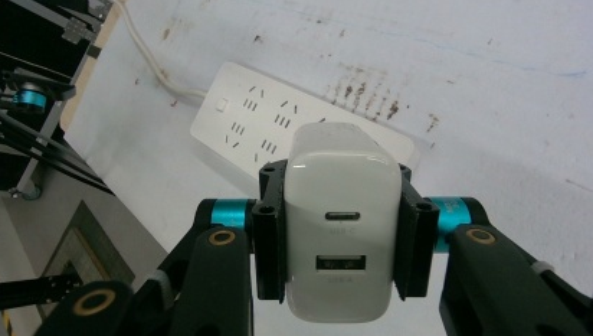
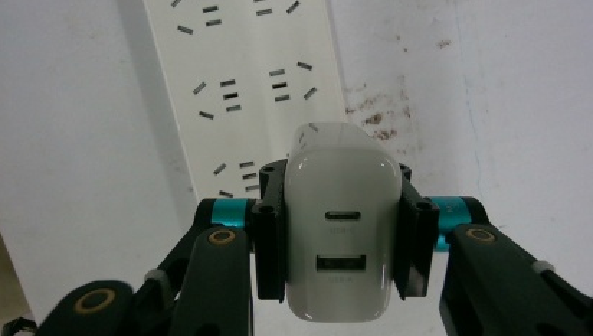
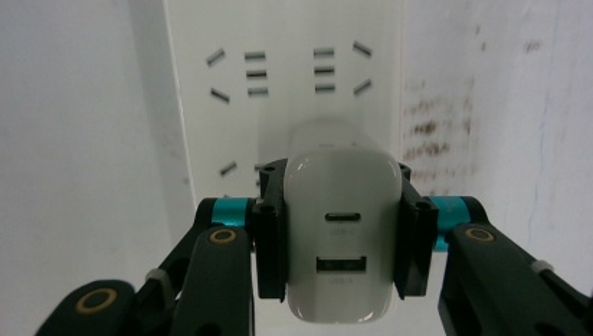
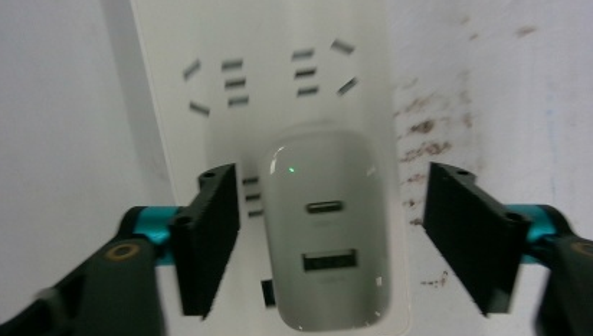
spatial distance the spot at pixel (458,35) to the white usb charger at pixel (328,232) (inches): 4
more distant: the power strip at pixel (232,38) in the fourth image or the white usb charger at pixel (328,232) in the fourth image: power strip
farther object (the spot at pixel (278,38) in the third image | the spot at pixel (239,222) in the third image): spot at pixel (278,38) in the third image
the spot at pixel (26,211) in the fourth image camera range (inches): 6
